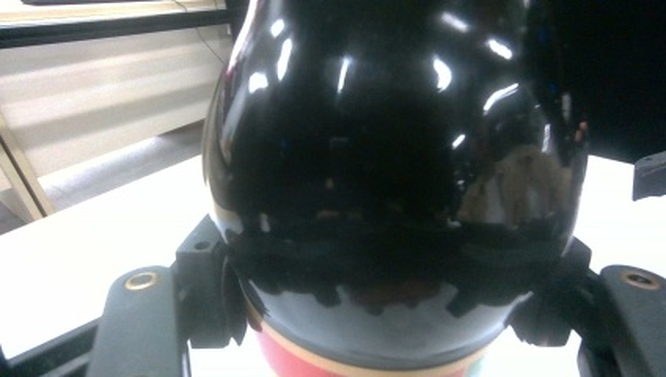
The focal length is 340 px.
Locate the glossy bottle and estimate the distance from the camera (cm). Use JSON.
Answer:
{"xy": [393, 179], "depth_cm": 4.9}

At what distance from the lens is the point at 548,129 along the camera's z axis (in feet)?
0.163

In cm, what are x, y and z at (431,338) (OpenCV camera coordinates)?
(1.8, 2.8, 6.3)

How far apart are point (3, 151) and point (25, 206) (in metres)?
0.201

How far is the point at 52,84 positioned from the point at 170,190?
1115 mm

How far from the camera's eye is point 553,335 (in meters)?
0.076

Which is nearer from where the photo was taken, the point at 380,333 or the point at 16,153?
the point at 380,333

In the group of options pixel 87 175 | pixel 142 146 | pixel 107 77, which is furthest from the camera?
pixel 142 146

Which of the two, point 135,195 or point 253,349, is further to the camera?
point 135,195

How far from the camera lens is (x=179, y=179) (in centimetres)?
38.3

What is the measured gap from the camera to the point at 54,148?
1173 millimetres

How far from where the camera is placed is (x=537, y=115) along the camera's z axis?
0.049 metres

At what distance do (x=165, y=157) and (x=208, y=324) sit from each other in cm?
179.4

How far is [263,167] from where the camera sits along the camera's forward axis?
53 millimetres

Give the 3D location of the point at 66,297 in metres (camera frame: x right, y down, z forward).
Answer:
(-0.174, 0.071, 0.220)

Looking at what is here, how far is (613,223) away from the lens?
298mm

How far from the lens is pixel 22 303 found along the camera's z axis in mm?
216

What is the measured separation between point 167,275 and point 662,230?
1.270ft
